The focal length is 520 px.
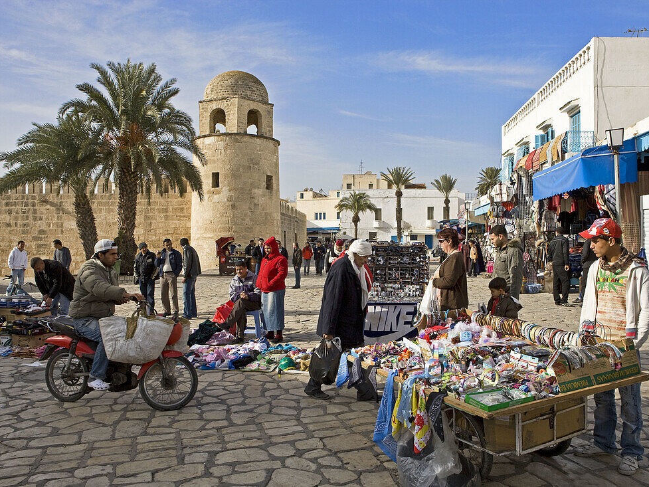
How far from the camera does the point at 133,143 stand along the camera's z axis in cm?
1944

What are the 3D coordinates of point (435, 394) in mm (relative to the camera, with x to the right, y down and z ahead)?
(629, 860, 2961)

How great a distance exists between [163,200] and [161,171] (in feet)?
19.3

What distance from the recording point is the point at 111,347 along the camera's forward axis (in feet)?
14.9

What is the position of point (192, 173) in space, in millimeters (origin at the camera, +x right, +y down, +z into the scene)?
(-5266, -2804, 20704)

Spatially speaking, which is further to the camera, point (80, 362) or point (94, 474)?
point (80, 362)

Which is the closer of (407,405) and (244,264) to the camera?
(407,405)

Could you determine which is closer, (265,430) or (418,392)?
(418,392)

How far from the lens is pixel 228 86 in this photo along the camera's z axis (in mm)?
24645

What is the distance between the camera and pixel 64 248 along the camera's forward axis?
12.6m

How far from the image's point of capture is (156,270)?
9989mm

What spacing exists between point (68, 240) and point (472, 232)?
2033 cm

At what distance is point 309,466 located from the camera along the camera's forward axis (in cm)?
351

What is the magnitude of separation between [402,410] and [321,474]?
0.75 m

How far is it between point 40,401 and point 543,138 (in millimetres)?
16874

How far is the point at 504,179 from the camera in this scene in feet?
66.2

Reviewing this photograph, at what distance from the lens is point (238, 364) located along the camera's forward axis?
20.4 feet

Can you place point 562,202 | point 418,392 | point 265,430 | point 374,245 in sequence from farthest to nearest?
point 562,202 > point 374,245 > point 265,430 > point 418,392

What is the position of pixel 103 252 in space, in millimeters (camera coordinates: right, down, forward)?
(-2062, 80, 4855)

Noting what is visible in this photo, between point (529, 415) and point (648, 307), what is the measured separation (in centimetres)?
118

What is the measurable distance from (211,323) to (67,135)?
1425 centimetres

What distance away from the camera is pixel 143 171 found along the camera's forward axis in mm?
19616

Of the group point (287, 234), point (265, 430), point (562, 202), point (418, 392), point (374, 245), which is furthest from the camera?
point (287, 234)
